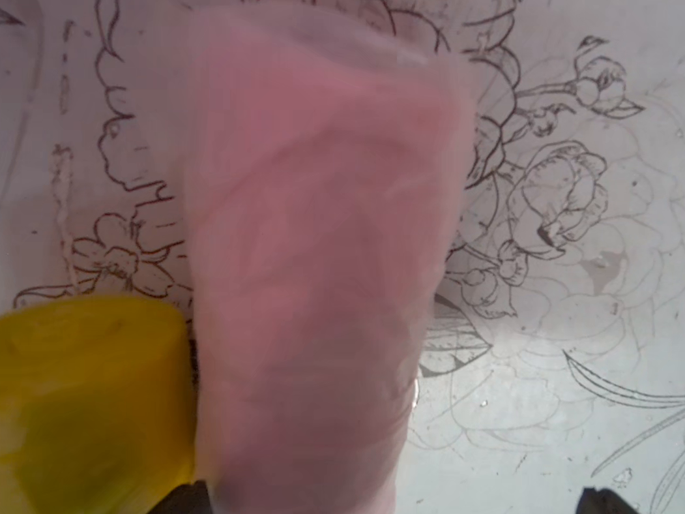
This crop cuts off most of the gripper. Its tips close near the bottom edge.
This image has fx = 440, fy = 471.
How far do the arm's fingertips sit from the yellow roll at (50, 396)? Give it in cm. Answer: Measured from the fingertips, the yellow roll at (50, 396) is 7.1 centimeters away.
